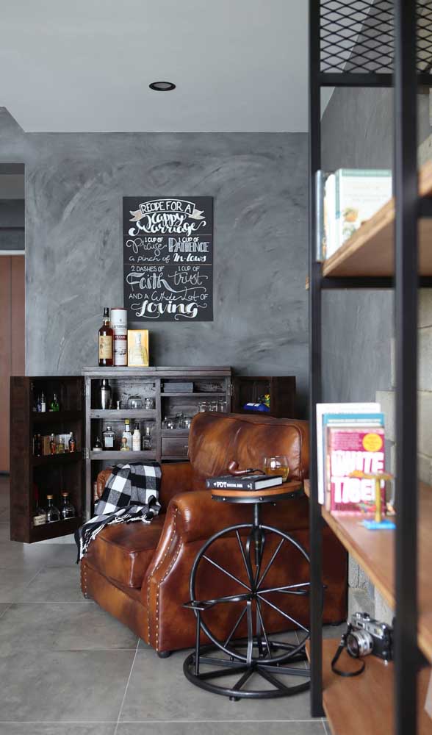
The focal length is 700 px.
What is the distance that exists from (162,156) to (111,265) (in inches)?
34.8

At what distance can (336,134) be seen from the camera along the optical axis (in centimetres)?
422

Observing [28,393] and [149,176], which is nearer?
[28,393]

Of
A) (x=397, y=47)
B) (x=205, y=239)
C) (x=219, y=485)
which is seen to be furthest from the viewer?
(x=205, y=239)

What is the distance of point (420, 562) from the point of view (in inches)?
45.7

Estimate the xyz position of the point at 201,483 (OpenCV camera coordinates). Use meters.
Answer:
(-0.08, 0.61, 3.69)

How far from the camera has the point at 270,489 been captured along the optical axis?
2.61 metres

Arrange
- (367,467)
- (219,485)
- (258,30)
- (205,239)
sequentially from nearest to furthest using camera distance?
(367,467) < (219,485) < (258,30) < (205,239)

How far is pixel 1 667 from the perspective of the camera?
2.77m

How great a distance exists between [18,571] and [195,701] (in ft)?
6.57

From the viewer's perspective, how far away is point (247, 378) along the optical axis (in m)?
4.72

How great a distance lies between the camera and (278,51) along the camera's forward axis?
12.5 ft

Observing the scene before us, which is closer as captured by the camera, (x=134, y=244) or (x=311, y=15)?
(x=311, y=15)

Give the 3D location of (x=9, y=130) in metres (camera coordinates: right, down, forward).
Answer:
(-1.52, -1.74, 5.15)

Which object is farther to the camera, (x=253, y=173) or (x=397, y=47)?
(x=253, y=173)

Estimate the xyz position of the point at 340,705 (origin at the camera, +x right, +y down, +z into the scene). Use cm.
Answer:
(30, 81, 168)

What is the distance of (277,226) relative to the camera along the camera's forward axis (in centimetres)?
510

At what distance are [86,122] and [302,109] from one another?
4.97 feet

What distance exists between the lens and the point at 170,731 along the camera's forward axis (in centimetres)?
228

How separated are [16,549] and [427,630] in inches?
166

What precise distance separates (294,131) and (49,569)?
135 inches

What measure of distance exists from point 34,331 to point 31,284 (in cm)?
35

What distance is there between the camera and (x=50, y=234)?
514cm
